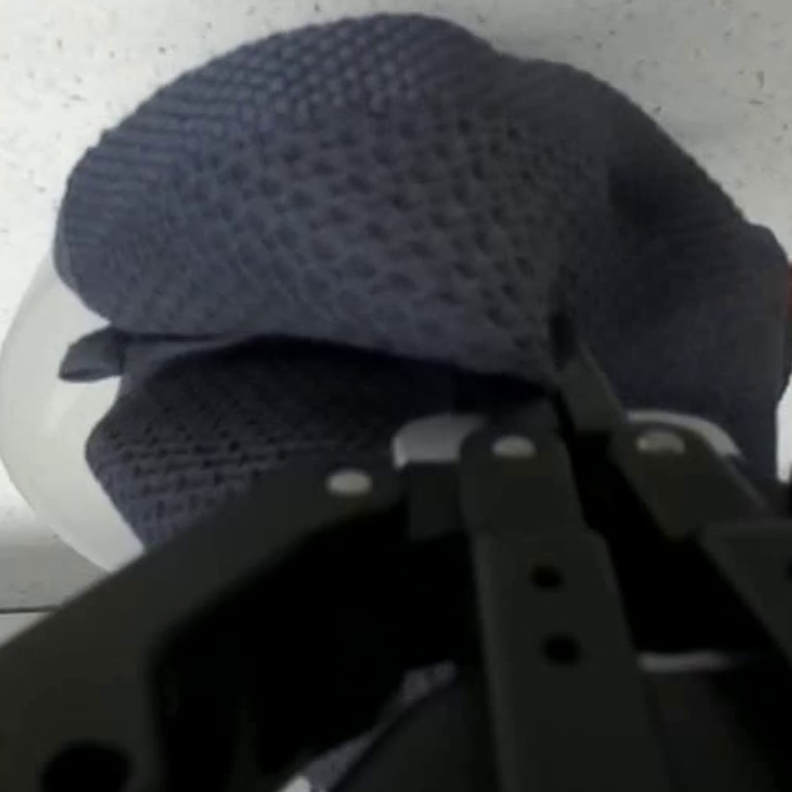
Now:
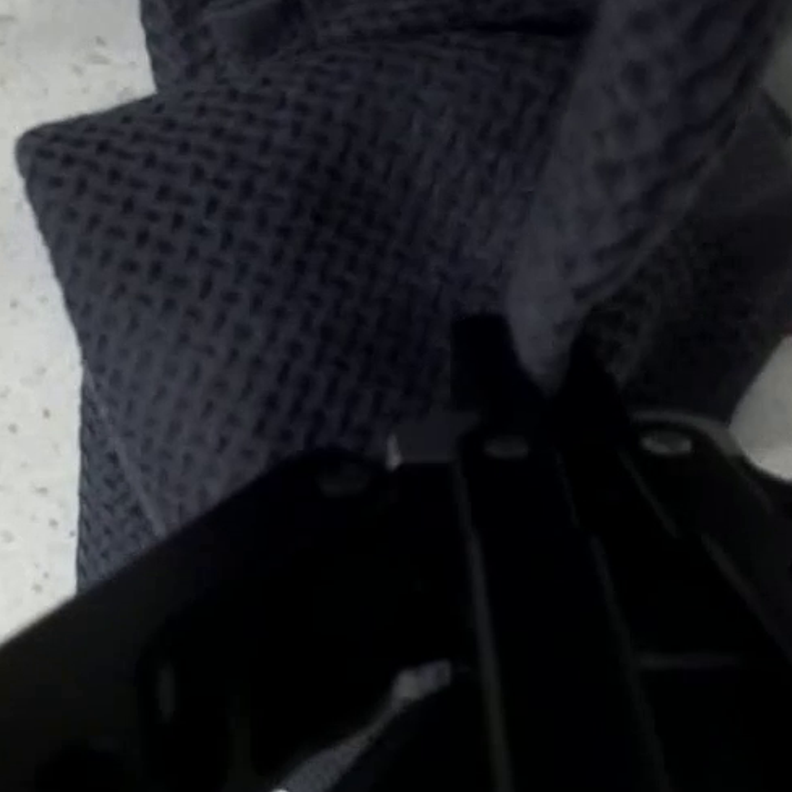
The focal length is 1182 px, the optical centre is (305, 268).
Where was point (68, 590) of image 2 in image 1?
out of view
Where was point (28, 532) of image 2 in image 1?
out of view
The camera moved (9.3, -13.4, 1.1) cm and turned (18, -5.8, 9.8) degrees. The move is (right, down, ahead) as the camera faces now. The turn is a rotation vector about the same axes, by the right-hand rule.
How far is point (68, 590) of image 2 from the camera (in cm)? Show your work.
Same point in image 1: out of view, so can't triangulate
Depth by eye: about 28.4 cm
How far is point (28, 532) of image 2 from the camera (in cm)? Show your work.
Same point in image 1: out of view, so can't triangulate
Depth by eye: about 27.6 cm
